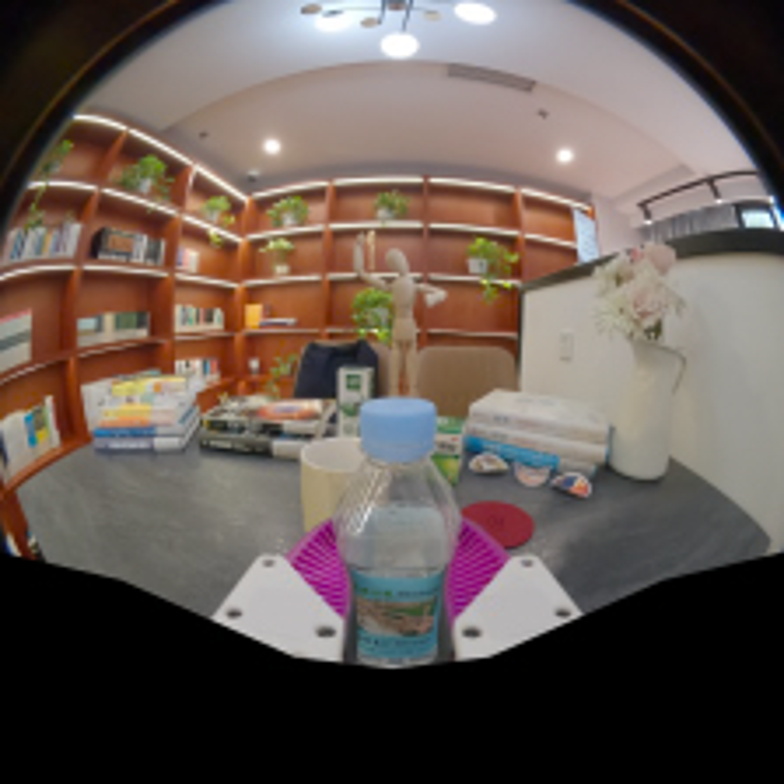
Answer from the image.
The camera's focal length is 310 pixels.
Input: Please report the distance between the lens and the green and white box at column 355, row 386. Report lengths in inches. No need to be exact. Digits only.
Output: 20
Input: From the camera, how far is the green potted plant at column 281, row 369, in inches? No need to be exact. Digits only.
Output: 99
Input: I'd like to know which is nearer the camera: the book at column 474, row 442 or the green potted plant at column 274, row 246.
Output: book
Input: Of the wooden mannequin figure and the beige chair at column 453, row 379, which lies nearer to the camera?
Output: wooden mannequin figure
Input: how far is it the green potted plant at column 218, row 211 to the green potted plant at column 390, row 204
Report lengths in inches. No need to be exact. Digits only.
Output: 58
